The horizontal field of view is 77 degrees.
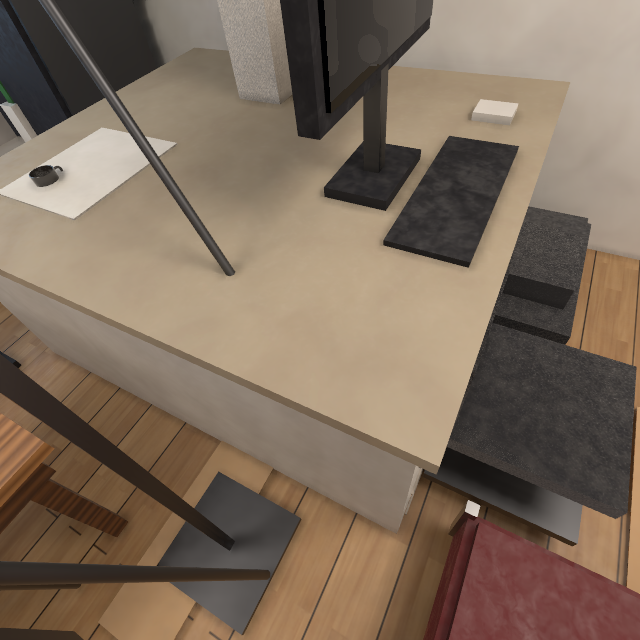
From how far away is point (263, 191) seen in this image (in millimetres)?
1532

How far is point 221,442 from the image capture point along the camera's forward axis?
1944 millimetres

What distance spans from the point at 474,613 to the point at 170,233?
1.529 meters

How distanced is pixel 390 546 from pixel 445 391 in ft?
3.333

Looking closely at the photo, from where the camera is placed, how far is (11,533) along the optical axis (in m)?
1.785

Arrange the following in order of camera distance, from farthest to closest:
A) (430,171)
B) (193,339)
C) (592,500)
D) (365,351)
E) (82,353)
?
(82,353) > (430,171) > (592,500) > (193,339) > (365,351)

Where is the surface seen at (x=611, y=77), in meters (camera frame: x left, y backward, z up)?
(-1.397, -1.917, 1.162)

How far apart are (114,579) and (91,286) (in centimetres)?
83.6

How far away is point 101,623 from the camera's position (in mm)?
1527

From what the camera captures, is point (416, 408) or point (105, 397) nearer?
point (416, 408)

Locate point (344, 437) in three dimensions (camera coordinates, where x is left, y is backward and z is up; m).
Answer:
(-0.068, -1.116, -0.328)

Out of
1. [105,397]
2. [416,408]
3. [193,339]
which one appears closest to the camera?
[416,408]

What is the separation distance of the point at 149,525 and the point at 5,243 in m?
1.282

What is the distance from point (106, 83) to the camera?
0.990m

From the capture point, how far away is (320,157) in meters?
1.653

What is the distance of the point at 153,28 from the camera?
2920 millimetres

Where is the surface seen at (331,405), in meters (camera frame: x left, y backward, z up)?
(-0.027, -0.940, -0.201)

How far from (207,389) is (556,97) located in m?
1.959

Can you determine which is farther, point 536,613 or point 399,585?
point 399,585

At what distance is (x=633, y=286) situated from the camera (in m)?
2.349

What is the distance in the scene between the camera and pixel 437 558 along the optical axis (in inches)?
62.24

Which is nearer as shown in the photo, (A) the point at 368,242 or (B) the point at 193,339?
(B) the point at 193,339

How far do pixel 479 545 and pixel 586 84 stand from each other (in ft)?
7.117
